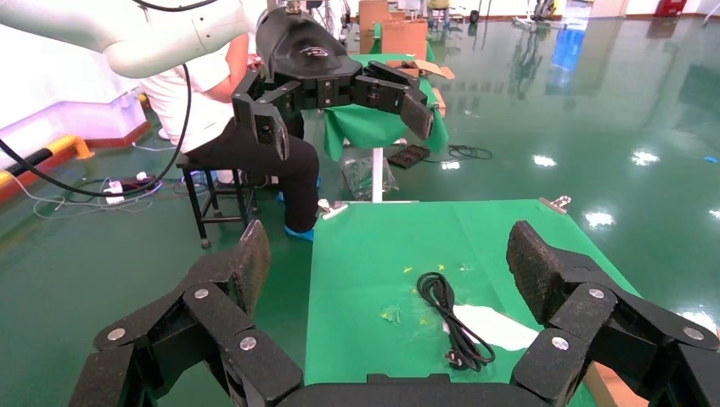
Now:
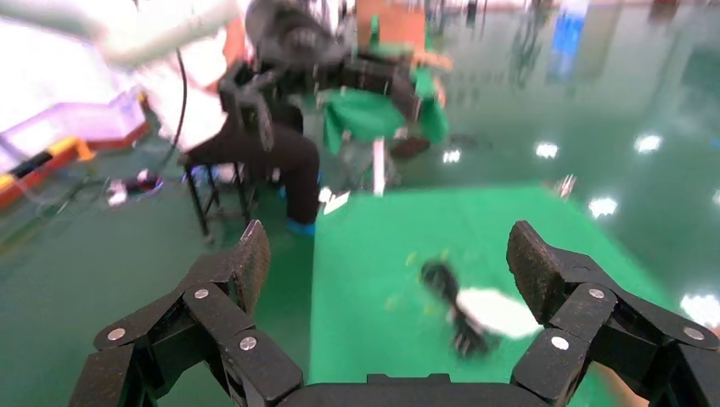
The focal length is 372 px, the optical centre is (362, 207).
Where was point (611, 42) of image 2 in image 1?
[611, 56]
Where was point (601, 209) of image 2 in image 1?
[598, 221]
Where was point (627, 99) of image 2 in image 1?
[626, 113]
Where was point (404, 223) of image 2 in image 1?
[402, 232]
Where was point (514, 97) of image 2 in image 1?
[514, 107]
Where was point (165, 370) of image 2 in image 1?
on the gripper
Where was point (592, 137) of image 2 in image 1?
[590, 150]
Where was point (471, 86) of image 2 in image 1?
[471, 95]
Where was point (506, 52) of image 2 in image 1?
[507, 62]
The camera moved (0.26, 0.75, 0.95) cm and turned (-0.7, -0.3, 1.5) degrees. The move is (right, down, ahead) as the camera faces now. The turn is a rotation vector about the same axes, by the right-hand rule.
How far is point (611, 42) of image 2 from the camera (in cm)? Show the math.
Match in image 1: (611, 56)
Lens distortion: small
Without the rotation = (611, 56) rotated by (0.7, 0.3, -1.5) degrees = (611, 44)
Parallax in y = 44 - 42 = 2 px, too small to triangulate
Estimated depth: about 342.9 cm
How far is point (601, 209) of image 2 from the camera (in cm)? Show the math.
Match in image 1: (598, 221)
Lens distortion: small
Without the rotation = (598, 221) rotated by (0.7, 0.3, -1.5) degrees = (601, 210)
Parallax in y = 210 - 209 = 1 px, too small to triangulate
Estimated depth: about 166.4 cm
